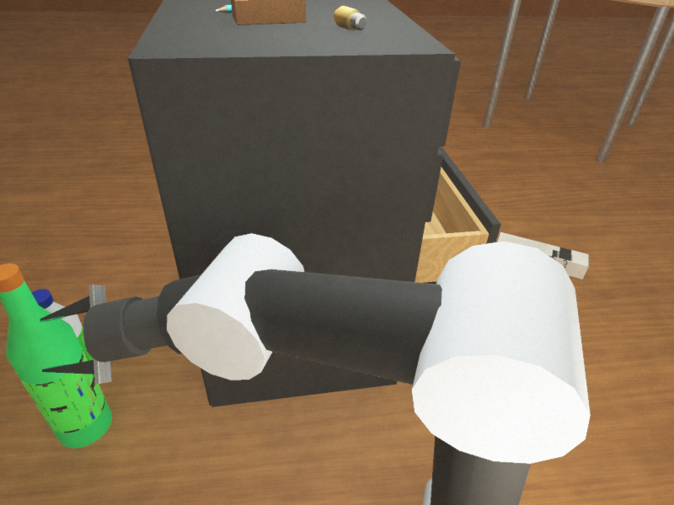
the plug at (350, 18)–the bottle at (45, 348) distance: 52.0 cm.
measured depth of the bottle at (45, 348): 56.5 cm.
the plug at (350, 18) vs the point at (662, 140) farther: The point at (662, 140).
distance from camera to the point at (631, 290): 98.1 cm.
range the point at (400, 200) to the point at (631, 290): 70.5 cm.
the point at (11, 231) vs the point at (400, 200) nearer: The point at (400, 200).
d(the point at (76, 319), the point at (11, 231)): 55.1 cm.
